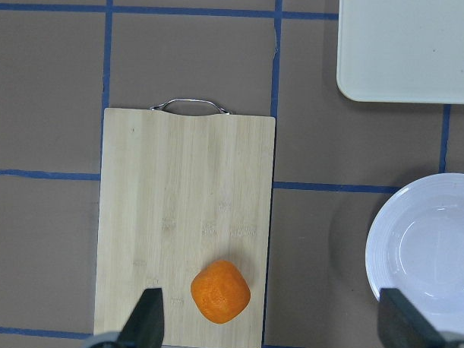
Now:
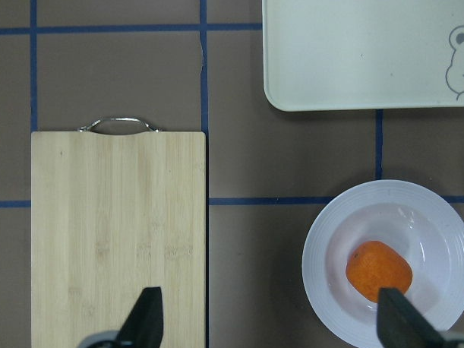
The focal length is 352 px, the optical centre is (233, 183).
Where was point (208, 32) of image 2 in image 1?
[283, 19]
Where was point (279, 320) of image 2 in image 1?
[335, 303]
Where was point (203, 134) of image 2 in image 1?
[273, 119]
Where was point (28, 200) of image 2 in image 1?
[98, 174]
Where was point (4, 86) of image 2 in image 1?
[79, 61]
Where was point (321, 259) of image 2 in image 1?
[383, 247]
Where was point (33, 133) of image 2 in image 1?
[105, 109]
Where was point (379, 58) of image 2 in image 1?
[451, 54]
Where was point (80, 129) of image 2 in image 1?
[152, 108]
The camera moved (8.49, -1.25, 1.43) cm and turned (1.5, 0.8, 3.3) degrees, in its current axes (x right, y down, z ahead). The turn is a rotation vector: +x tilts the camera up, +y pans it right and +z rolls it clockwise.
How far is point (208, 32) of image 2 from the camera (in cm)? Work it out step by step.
Same point in image 1: (283, 19)
Lens distortion: small
Without the rotation = (283, 19) rotated by (-1.5, -0.8, -3.3) degrees = (268, 28)
Disparity in x = 268 - 208 = 60 px
Pixels from centre = 268 - 233 = 35 px
Depth = (focal length · move right - pixels from centre · move ahead) / disparity = (352 · 8.49 - 35 · 1.43) / 60 = (2988.48 - 50.05) / 60 = 2938.43 / 60 = 49.0 cm
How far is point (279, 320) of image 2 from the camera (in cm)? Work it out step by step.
Same point in image 1: (335, 303)
Lens distortion: small
Without the rotation = (335, 303) rotated by (-1.5, -0.8, -3.3) degrees = (338, 307)
Disparity in x = 338 - 279 = 59 px
Pixels from centre = 338 - 233 = 105 px
Depth = (focal length · move right - pixels from centre · move ahead) / disparity = (352 · 8.49 - 105 · 1.43) / 59 = (2988.48 - 150.15) / 59 = 2838.33 / 59 = 48.1 cm
